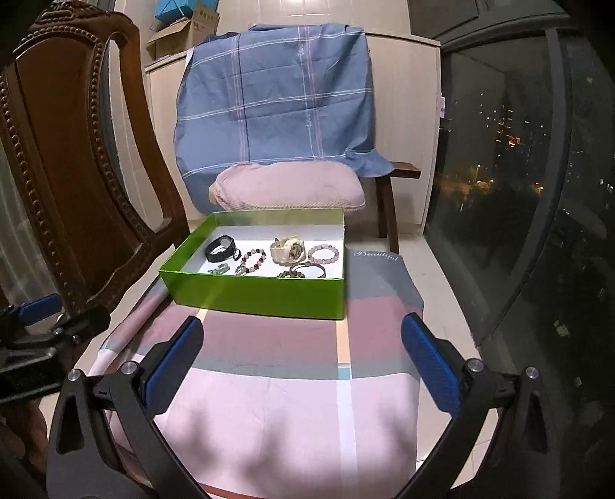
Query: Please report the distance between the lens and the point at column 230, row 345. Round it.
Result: Roughly 29 cm.
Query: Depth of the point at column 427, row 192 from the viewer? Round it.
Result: Roughly 114 cm from the viewpoint.
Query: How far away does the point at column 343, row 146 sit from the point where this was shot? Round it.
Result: Around 100 cm.
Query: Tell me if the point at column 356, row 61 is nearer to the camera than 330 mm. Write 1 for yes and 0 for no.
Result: 0
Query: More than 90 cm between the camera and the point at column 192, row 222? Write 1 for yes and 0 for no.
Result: 1
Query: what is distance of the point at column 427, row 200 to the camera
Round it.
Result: Looks like 116 cm.
